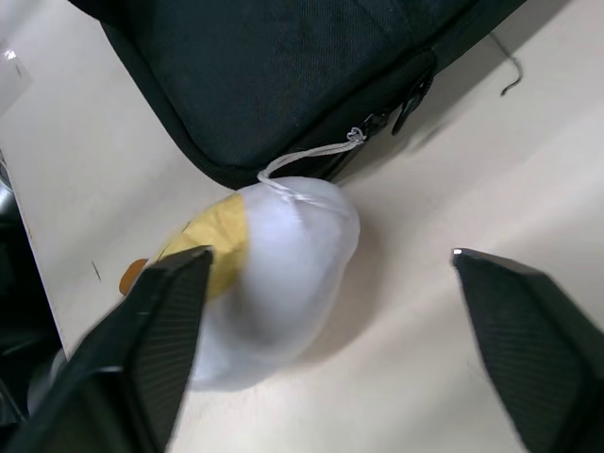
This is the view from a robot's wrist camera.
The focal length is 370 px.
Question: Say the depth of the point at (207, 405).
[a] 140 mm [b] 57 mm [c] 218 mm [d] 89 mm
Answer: [a]

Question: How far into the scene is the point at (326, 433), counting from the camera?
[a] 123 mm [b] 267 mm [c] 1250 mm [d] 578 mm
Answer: [a]

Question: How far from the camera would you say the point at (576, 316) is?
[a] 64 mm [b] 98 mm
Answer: [a]

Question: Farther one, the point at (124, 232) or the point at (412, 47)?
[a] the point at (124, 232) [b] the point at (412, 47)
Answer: [a]

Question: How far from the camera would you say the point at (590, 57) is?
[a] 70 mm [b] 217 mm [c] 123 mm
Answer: [c]

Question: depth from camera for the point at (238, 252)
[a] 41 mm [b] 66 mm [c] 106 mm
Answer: [c]

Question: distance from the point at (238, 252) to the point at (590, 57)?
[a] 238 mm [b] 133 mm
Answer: [b]

